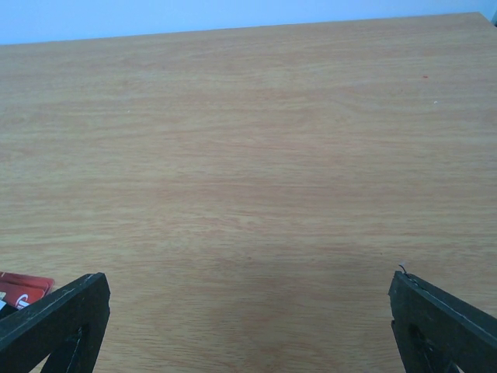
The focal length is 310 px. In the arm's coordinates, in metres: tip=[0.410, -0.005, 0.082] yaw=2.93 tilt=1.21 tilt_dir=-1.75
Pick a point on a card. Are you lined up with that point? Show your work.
Card: pixel (19, 297)
Where the gripper would land, going straight down: (258, 355)
Error right in the image ≈ -0.134 m
Error up in the image ≈ 0.028 m
Image right, in the arm's axes = (cos(yaw), sin(yaw)) = (cos(2.93), sin(2.93)) = (-0.978, 0.210)
Image up, in the arm's axes = (-sin(yaw), cos(yaw)) = (-0.210, -0.978)
Move = error right × image right + error up × image up = -0.134 × (-0.978, 0.210) + 0.028 × (-0.210, -0.978) = (0.125, -0.056) m
Goal = tip + move = (0.410, -0.005) + (0.125, -0.056) = (0.535, -0.061) m
Distance to move = √(0.125² + (-0.056)²) = 0.137 m
Lined up (within 0.02 m)? 0.137 ≥ 0.02, so no
